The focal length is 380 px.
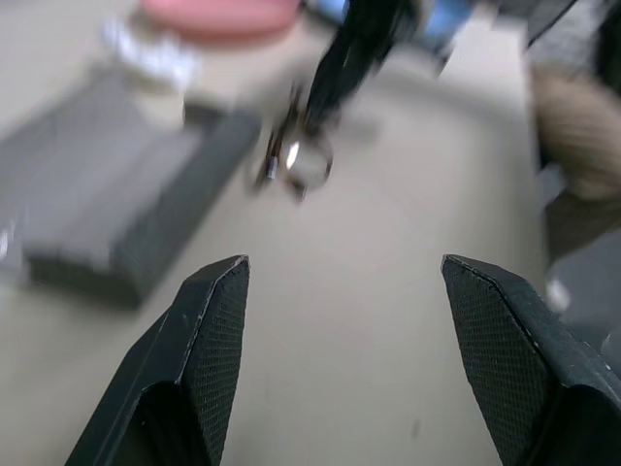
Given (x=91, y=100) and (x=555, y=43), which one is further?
(x=555, y=43)

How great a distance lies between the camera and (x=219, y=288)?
0.257 feet

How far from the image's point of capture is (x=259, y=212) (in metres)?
0.233

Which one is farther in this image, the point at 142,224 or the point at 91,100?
the point at 91,100

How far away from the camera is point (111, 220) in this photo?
218 mm

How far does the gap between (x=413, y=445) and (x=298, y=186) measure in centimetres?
16.0

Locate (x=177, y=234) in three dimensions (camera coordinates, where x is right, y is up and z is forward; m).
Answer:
(-0.069, 0.001, 0.198)

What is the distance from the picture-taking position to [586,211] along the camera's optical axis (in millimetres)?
909

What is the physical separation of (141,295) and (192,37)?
0.325 meters

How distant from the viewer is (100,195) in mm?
230

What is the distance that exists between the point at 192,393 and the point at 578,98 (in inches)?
42.63

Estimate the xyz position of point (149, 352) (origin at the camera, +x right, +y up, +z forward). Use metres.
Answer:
(-0.026, -0.019, 0.062)

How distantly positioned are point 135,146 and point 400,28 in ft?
0.647

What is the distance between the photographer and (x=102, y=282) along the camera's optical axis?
0.170 m

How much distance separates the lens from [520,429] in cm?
6.6

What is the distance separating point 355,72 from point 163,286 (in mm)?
187

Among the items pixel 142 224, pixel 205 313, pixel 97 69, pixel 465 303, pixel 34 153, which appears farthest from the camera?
pixel 97 69

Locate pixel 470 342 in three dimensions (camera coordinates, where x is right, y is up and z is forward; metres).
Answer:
(0.036, -0.024, 0.087)

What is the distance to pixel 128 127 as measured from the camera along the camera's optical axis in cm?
27.8

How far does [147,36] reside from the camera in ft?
1.326

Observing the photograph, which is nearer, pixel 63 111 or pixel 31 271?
pixel 31 271

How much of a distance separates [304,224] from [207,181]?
0.063 meters

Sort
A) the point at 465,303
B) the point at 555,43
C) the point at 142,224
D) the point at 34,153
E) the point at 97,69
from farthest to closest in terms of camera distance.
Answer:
the point at 555,43 > the point at 97,69 > the point at 34,153 > the point at 142,224 > the point at 465,303
